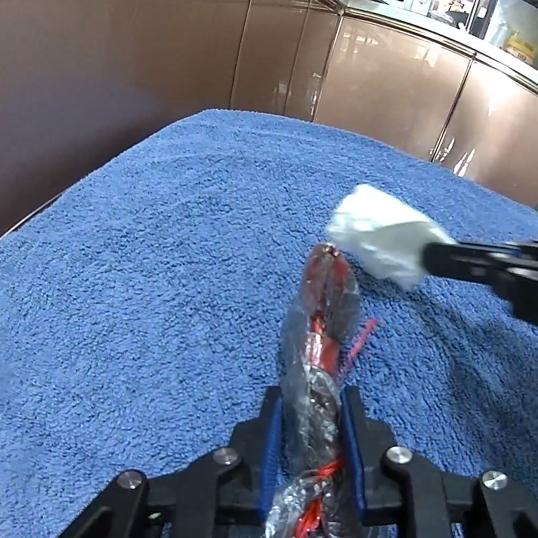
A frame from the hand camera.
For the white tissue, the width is six centimetres.
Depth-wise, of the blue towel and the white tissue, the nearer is the blue towel.
